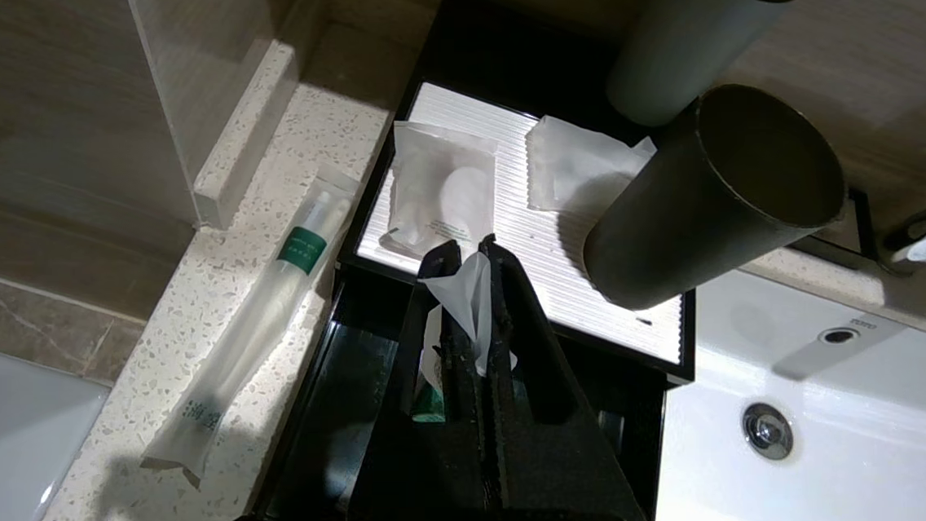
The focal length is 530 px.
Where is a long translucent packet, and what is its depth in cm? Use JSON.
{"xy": [183, 440], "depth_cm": 27.9}
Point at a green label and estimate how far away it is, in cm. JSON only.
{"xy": [303, 245], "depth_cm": 34.6}
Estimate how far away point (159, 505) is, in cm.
28.0
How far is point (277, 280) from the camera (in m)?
0.331
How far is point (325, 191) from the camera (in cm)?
37.6
